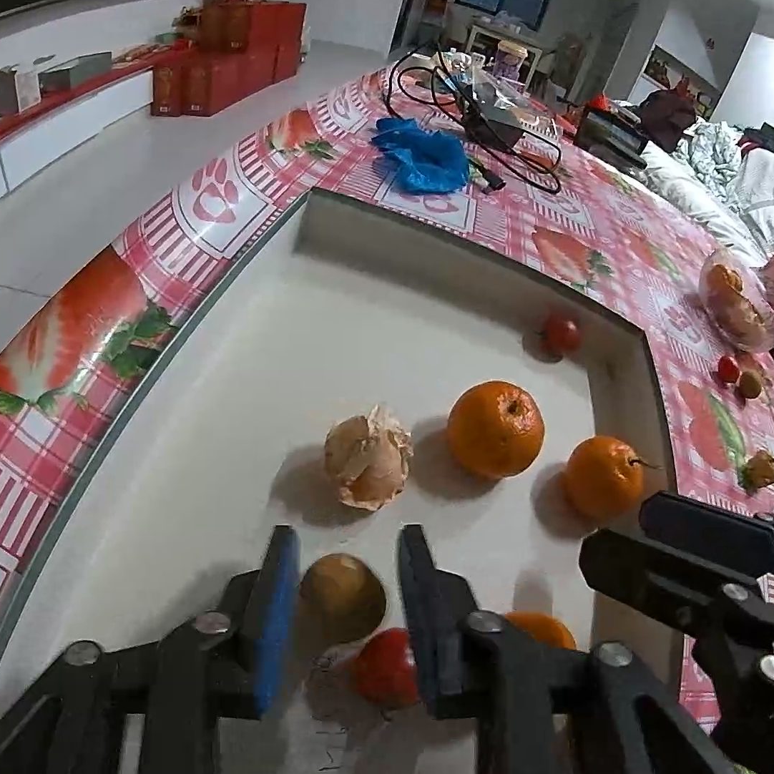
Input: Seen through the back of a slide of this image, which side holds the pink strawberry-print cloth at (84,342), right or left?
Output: Right.
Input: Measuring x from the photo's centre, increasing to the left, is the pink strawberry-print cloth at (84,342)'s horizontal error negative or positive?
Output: Positive.
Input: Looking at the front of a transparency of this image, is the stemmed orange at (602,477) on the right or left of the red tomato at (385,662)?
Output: Right.
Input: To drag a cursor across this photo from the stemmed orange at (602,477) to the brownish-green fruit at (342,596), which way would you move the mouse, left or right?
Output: Left.
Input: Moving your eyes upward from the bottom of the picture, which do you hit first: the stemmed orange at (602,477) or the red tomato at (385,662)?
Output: The red tomato.
